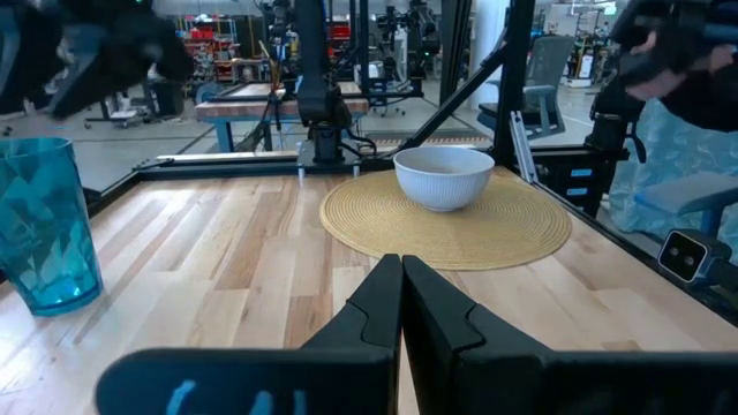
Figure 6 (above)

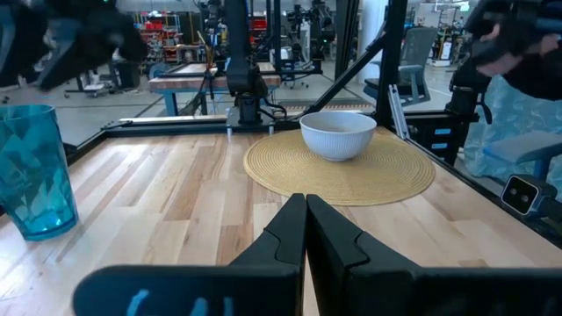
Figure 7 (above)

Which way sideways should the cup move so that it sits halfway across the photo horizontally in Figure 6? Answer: right
